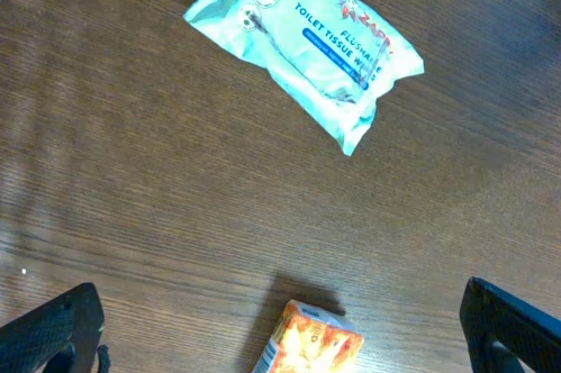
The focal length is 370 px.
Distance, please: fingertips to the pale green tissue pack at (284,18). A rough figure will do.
about 6 in
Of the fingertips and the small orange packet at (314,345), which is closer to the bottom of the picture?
the small orange packet at (314,345)
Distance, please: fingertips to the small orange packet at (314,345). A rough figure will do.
about 6 in
